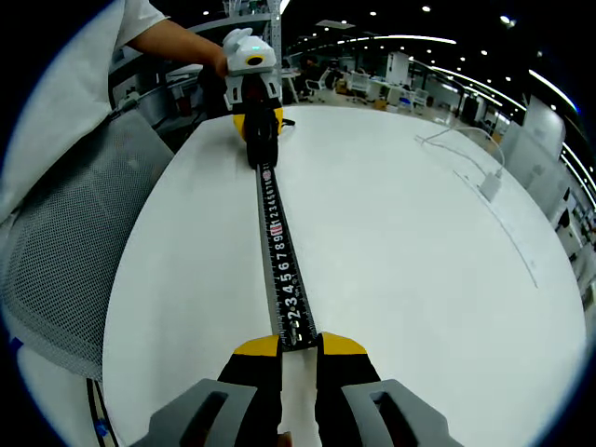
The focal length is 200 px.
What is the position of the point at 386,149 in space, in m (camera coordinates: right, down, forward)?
(0.161, -0.160, 0.313)

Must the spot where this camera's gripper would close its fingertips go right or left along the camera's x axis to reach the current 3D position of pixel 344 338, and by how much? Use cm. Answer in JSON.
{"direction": "right", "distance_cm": 1.9}

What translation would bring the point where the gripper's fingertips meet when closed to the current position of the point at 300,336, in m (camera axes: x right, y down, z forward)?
(-0.004, 0.002, -0.011)

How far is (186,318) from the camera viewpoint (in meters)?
0.132

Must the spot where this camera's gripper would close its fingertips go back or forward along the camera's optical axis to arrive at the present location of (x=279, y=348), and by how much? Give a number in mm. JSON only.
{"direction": "back", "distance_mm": 39}

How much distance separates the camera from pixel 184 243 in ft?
0.588

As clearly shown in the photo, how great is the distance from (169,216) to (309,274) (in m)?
0.184

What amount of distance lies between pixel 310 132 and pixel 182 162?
24.5 cm

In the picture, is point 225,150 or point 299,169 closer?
point 299,169

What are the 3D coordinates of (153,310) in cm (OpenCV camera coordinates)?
(-13.1, 6.6, 13.2)

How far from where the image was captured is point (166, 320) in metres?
0.128

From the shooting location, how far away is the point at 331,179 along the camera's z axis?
0.800ft

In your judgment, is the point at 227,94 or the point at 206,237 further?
the point at 227,94

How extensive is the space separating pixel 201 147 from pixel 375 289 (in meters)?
0.396

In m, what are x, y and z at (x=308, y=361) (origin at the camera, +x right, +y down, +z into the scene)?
(0.006, 0.086, 0.116)

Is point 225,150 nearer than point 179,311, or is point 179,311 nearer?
point 179,311

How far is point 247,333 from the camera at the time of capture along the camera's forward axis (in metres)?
0.129

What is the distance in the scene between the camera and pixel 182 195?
230 millimetres

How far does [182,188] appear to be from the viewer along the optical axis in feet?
0.784

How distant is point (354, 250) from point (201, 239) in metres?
0.150

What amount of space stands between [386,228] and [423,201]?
8.9cm

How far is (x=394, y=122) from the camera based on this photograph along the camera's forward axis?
437mm

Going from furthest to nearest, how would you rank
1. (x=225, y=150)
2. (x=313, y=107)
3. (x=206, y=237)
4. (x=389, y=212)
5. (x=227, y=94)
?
1. (x=313, y=107)
2. (x=225, y=150)
3. (x=227, y=94)
4. (x=389, y=212)
5. (x=206, y=237)

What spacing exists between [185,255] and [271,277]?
9.2cm

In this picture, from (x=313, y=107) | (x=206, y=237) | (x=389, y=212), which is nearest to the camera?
(x=206, y=237)

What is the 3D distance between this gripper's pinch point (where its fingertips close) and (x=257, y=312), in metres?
0.039

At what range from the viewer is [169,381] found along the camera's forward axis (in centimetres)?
9.6
